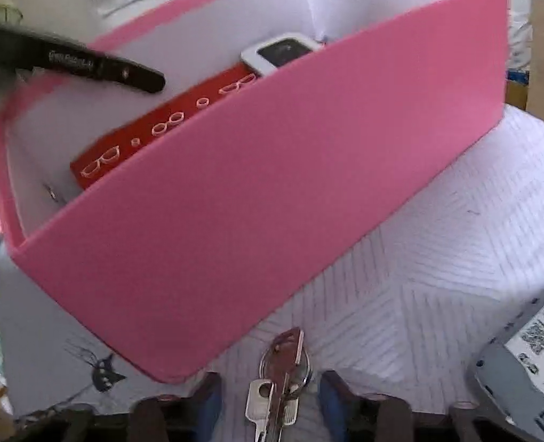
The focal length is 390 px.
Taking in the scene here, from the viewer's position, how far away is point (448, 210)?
0.673 ft

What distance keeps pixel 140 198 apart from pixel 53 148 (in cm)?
20.7

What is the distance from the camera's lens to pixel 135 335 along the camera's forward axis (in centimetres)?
14.2

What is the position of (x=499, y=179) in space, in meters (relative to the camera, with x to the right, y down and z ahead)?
(0.137, -0.031, 0.212)

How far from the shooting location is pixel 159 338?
0.151 meters

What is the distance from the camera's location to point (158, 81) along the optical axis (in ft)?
0.956

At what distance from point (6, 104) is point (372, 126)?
0.238 meters

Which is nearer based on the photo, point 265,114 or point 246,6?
point 265,114

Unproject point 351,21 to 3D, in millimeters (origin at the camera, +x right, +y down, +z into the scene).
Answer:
(69, -179, 312)

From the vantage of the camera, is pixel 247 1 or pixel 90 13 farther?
pixel 90 13

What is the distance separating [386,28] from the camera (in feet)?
0.463

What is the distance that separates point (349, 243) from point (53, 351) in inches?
7.39

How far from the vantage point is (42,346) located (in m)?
0.212

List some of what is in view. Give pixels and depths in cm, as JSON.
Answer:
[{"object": "cover", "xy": [461, 222], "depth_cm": 19.8}, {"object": "pink box", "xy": [274, 179], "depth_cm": 14.8}]

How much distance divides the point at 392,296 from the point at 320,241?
1.71 inches

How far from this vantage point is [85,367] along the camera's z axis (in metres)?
0.194

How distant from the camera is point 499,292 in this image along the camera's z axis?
0.165 m

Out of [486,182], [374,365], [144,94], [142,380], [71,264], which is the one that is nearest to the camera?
[71,264]
